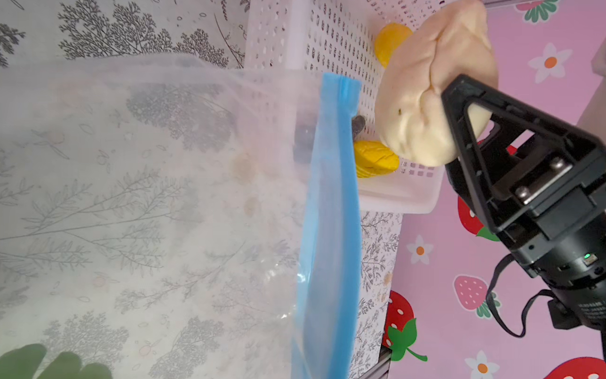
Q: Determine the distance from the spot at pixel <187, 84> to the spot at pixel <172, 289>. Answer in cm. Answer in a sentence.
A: A string stretched from the spot at pixel <187, 84> to the spot at pixel <172, 289> would measure 16.5 cm.
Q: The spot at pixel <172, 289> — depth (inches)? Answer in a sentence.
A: The estimated depth of the spot at pixel <172, 289> from the camera is 11.4 in.
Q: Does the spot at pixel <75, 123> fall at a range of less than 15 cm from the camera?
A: no
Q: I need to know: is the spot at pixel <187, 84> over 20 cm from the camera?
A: yes
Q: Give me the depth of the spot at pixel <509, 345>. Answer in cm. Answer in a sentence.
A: Seen from the camera, the spot at pixel <509, 345> lies at a depth of 53.9 cm.
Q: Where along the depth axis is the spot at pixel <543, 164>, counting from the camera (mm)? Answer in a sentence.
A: Looking through the camera, the spot at pixel <543, 164> is about 161 mm away.
